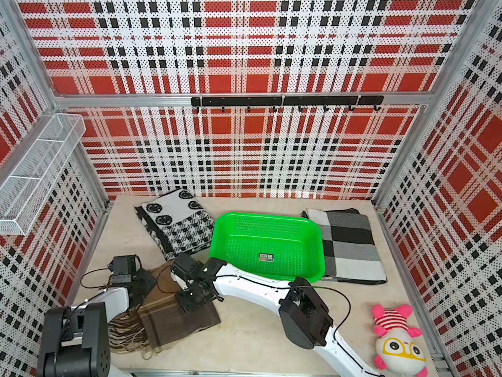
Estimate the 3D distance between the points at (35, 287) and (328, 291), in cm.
81.0
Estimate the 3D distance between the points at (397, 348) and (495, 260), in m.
0.330
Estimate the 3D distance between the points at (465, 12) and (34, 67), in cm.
117.9
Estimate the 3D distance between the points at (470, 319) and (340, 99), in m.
0.741
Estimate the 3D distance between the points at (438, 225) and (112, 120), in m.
1.127
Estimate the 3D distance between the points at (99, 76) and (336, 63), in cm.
70.4
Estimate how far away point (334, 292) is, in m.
0.569
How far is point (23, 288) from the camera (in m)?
0.797
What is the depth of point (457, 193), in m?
0.854
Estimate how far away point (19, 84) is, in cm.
79.0
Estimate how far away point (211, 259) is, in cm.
72.2
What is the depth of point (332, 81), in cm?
89.4
